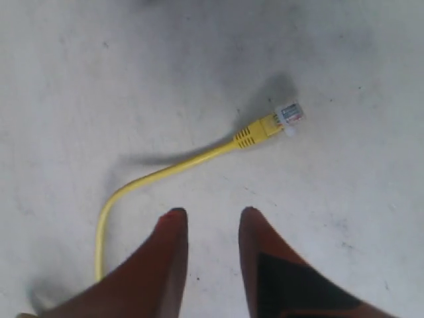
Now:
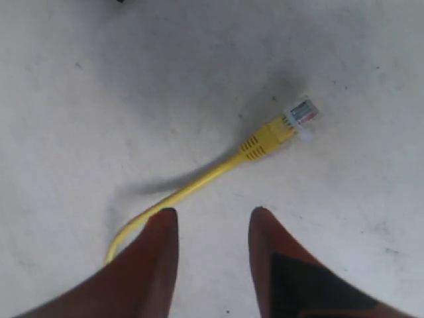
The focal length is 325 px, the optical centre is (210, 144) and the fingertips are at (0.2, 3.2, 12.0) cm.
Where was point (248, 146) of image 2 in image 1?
[241, 135]
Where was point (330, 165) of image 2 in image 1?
[306, 162]
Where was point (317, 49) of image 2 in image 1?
[311, 64]
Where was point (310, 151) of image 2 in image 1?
[292, 148]
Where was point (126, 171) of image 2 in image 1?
[131, 142]
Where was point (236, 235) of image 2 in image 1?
[218, 212]
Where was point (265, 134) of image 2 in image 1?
[257, 127]
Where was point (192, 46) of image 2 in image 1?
[207, 45]
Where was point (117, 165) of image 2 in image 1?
[124, 135]
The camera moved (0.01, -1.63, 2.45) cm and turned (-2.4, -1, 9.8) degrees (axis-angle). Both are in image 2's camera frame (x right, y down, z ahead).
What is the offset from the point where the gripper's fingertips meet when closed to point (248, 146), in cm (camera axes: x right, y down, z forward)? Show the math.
In image 1: (241, 135)
Lens distortion: small
With the camera's turn undone = (241, 135) rotated by (2.4, 1, -9.8) degrees = (244, 116)
Parallax in y = 116 − 146 = -30 px
Pixels from centre = 116 − 144 = -28 px
Depth = (focal length × move down − pixels from centre × move ahead) / parallax = (325 × (-1.63) − (-28) × 2.45) / (-30) = (-529.75 − (-68.6)) / (-30) = -461.15 / (-30) = 15.4 cm
Right of the camera = (x − centre x) × depth / focal length = (248 − 210) × 15.4 / 325 = 1.8 cm
Down from the camera = (y − centre y) × depth / focal length = (146 − 144) × 15.4 / 325 = 0.1 cm
From the fingertips = (right, down, depth) − fingertips = (1.8, 0.1, 15.4) − (0.2, 3.2, 12.0) = (1.6, -3.1, 3.4) cm
Would closing now pinch that exact spot? no
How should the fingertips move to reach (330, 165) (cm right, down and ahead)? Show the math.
In image 1: (306, 162)
Lens distortion: small
With the camera's turn undone = (306, 162) rotated by (2.4, 1, -9.8) degrees = (313, 131)
Parallax in y = 131 − 165 = -34 px
Pixels from centre = 131 − 144 = -13 px
Depth = (focal length × move down − pixels from centre × move ahead) / parallax = (325 × (-1.63) − (-13) × 2.45) / (-34) = (-529.75 − (-31.85)) / (-34) = -497.9 / (-34) = 14.6 cm
Right of the camera = (x − centre x) × depth / focal length = (330 − 210) × 14.6 / 325 = 5.4 cm
Down from the camera = (y − centre y) × depth / focal length = (165 − 144) × 14.6 / 325 = 0.9 cm
From the fingertips = (right, down, depth) − fingertips = (5.4, 0.9, 14.6) − (0.2, 3.2, 12.0) = (5.2, -2.3, 2.6) cm
Would closing now pinch that exact spot? no
